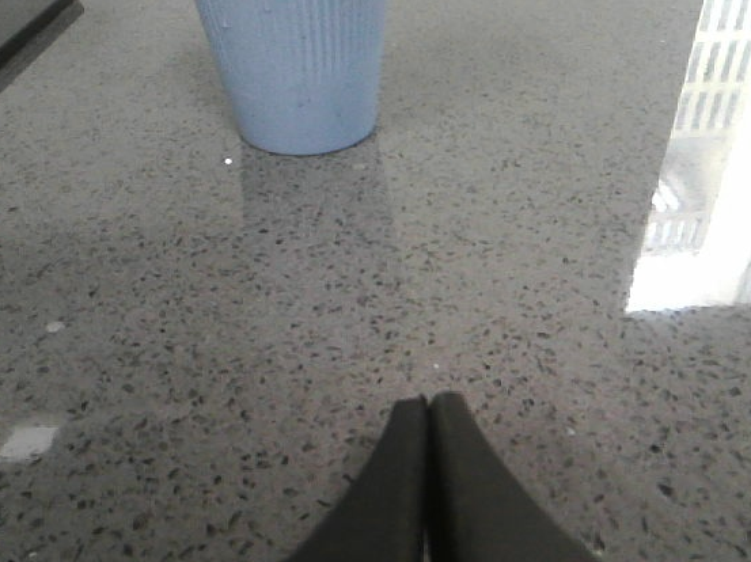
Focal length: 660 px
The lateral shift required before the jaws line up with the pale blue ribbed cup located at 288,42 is 0.05 meters to the left.
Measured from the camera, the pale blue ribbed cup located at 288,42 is 0.23 meters away.
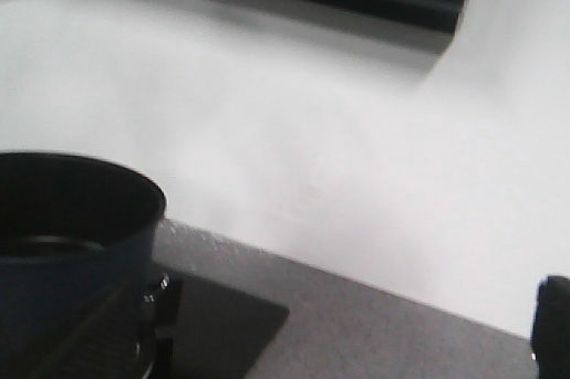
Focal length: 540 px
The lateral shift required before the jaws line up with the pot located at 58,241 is 0.23 meters to the left.
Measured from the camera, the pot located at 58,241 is 0.46 meters away.
